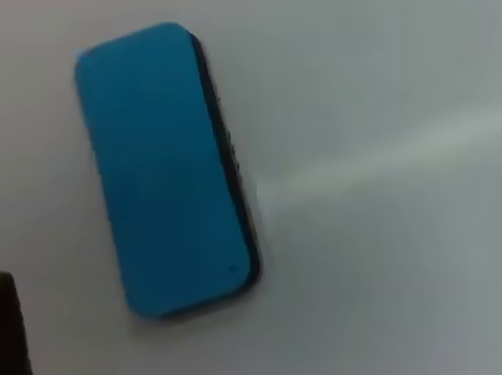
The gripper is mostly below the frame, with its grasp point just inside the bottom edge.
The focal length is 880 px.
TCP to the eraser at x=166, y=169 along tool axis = 24 cm
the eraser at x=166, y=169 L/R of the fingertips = Left
